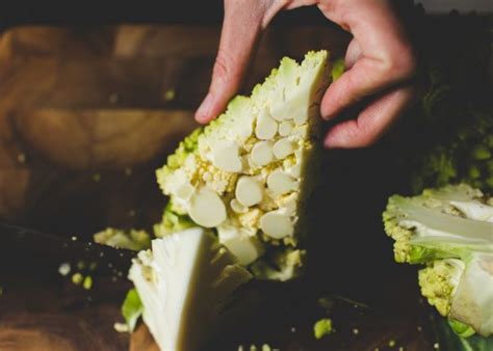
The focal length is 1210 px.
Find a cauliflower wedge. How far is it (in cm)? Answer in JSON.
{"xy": [253, 169], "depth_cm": 71.8}
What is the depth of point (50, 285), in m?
0.760
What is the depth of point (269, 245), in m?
0.746
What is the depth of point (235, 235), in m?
0.730
